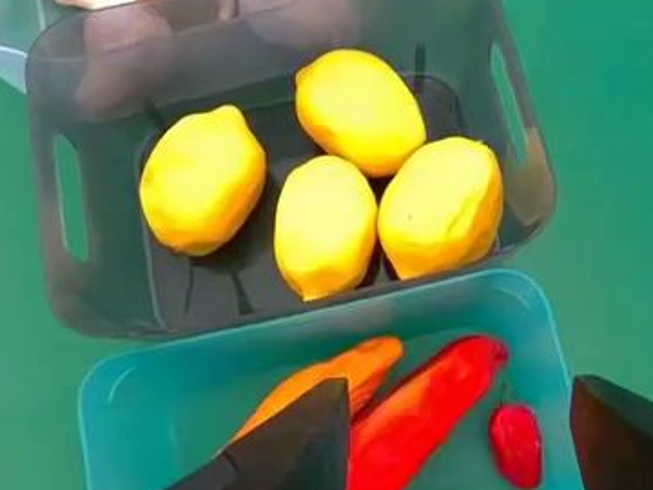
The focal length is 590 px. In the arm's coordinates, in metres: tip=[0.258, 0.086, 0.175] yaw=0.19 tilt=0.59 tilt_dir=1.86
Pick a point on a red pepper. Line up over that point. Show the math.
Red pepper: at (403, 431)
Spot straight below the gripper: (447, 432)
Gap right in the picture ≈ -0.018 m
Gap up in the picture ≈ 0.000 m
Picture right, in the arm's axes = (cos(yaw), sin(yaw)) = (cos(0.19), sin(0.19)) = (0.982, 0.189)
Picture up, in the arm's axes = (-sin(yaw), cos(yaw)) = (-0.189, 0.982)
Move = gap right × picture right + gap up × picture up = -0.018 × (0.982, 0.189) + 0.000 × (-0.189, 0.982) = (-0.018, -0.003) m
Target = tip + move = (0.258, 0.086) + (-0.018, -0.003) = (0.240, 0.083) m
Length of the move = √((-0.018)² + (-0.003)²) = 0.018 m
Lined up to begin with (within 0.02 m)? 0.018 < 0.02, so yes
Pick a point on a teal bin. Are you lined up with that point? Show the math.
Teal bin: at (169, 398)
Spot straight below the gripper: (447, 432)
Gap right in the picture ≈ -0.134 m
Gap up in the picture ≈ 0.016 m
Picture right, in the arm's axes = (cos(yaw), sin(yaw)) = (cos(0.19), sin(0.19)) = (0.982, 0.189)
Picture up, in the arm's axes = (-sin(yaw), cos(yaw)) = (-0.189, 0.982)
Move = gap right × picture right + gap up × picture up = -0.134 × (0.982, 0.189) + 0.016 × (-0.189, 0.982) = (-0.135, -0.010) m
Target = tip + move = (0.258, 0.086) + (-0.135, -0.010) = (0.123, 0.076) m
Length of the move = √((-0.135)² + (-0.010)²) = 0.135 m
Lined up (within 0.02 m)? 0.135 ≥ 0.02, so no
